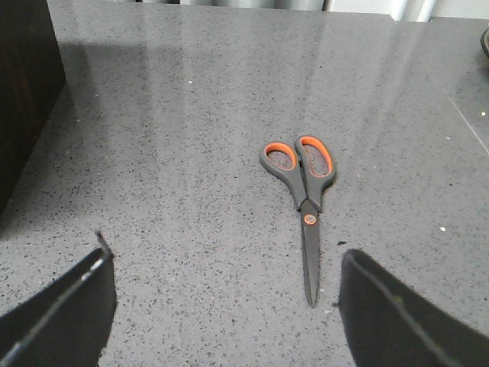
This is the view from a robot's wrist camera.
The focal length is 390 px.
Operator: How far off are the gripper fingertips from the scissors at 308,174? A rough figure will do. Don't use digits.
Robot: Eleven inches
